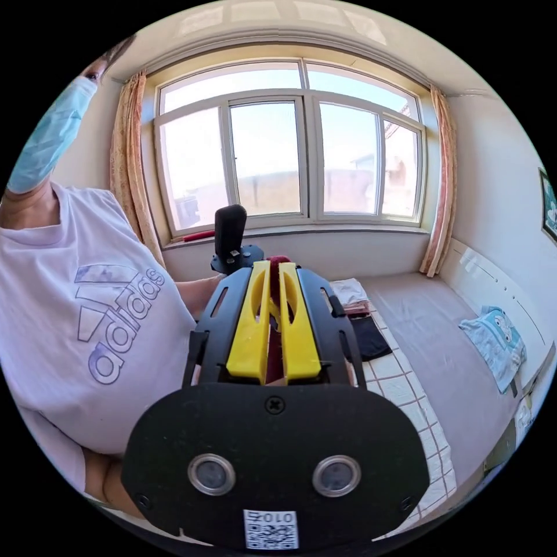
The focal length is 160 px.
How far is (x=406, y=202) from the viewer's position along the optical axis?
4.504 ft

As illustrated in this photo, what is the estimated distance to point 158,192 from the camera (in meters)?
1.111

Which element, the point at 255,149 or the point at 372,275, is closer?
the point at 255,149

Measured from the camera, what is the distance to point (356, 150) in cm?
109.7

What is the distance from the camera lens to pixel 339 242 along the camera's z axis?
1.301m

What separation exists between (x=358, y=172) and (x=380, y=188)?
0.931 feet

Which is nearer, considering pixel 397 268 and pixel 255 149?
pixel 255 149

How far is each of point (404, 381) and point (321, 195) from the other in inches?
58.52

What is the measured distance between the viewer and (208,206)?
1.294 metres

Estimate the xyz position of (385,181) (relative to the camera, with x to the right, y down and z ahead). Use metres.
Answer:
(1.088, -1.042, 1.258)

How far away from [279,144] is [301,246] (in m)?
0.911

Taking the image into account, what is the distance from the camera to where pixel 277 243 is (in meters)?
1.269

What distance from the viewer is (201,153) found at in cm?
104.0

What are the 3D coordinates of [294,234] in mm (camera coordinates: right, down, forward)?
(118, -386, 1241)

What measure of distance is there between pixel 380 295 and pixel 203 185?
6.007ft

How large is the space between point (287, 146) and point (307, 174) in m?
0.306

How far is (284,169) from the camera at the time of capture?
1182mm

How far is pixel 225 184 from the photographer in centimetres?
119.5

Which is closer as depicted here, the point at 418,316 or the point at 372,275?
the point at 418,316

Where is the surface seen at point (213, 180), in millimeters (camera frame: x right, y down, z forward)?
(-577, -891, 1183)

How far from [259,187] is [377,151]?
1.228 metres
